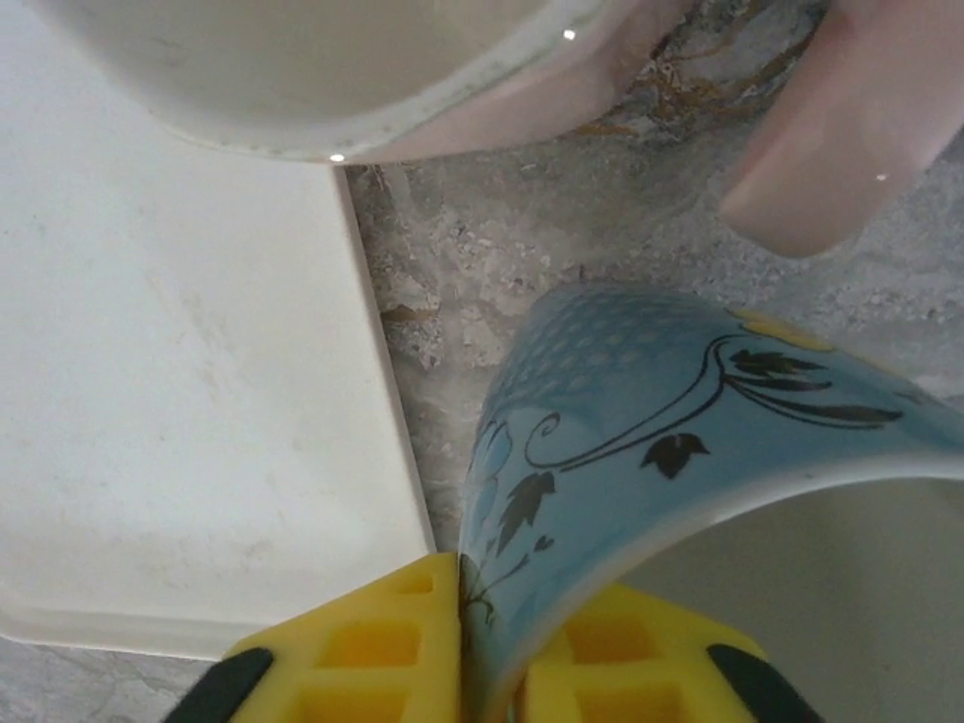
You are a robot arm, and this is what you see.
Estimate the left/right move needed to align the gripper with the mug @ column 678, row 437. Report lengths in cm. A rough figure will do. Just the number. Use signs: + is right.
2
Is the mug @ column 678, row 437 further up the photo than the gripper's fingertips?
yes
